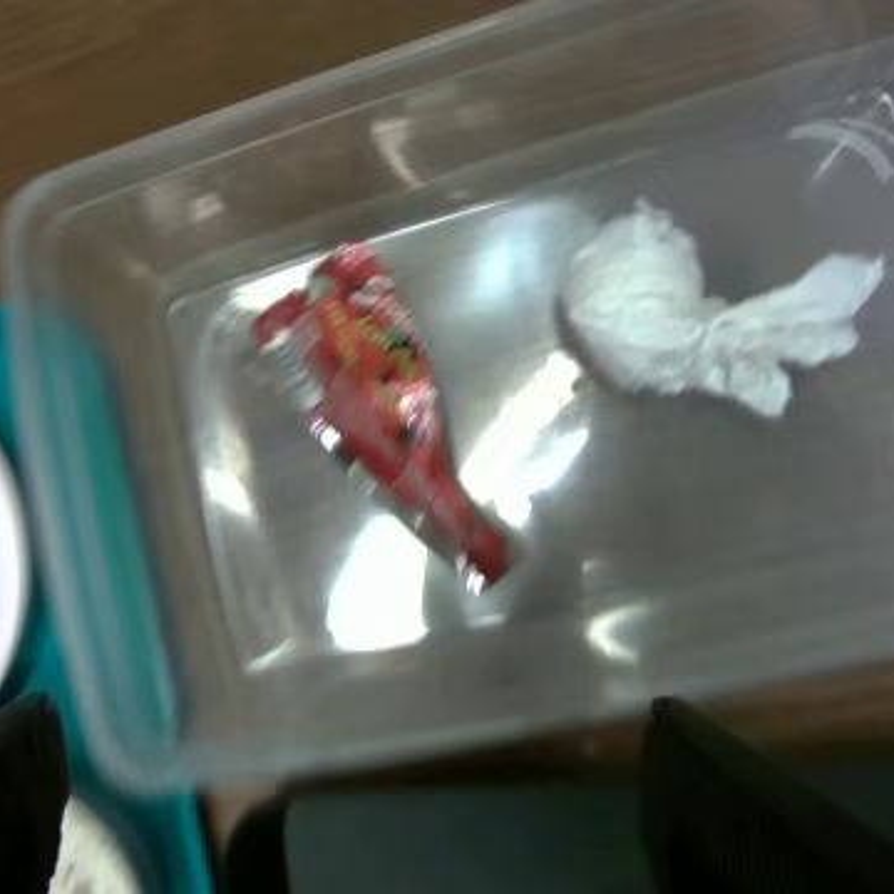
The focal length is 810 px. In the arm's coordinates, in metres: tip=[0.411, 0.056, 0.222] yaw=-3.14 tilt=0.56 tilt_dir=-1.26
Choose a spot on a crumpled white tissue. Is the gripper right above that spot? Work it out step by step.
Crumpled white tissue: pixel (704, 316)
Where the gripper would land: (457, 593)
Offset right in the picture ≈ 0.085 m
Offset up in the picture ≈ 0.097 m
Picture right, in the arm's axes = (cos(yaw), sin(yaw)) = (cos(-3.14), sin(-3.14)) = (-1.000, -0.002)
Picture up, in the arm's axes = (-sin(yaw), cos(yaw)) = (0.002, -1.000)
Move = offset right · picture right + offset up · picture up = 0.085 · (-1.000, -0.002) + 0.097 · (0.002, -1.000) = (-0.085, -0.097) m
New position = tip + move = (0.411, 0.056) + (-0.085, -0.097) = (0.326, -0.041) m
Length of the move = √((-0.085)² + (-0.097)²) = 0.129 m
Lined up (within 0.02 m)? 0.129 ≥ 0.02, so no
